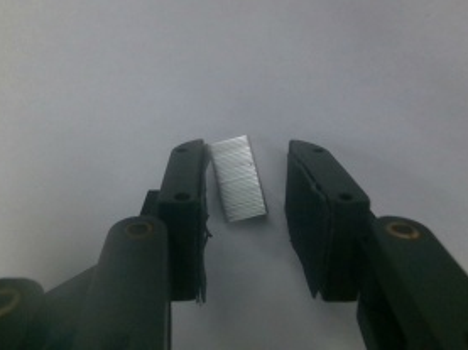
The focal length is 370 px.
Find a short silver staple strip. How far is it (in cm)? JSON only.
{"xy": [230, 151], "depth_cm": 11.6}
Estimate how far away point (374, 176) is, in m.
0.111
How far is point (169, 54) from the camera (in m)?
0.127
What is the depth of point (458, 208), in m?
0.106
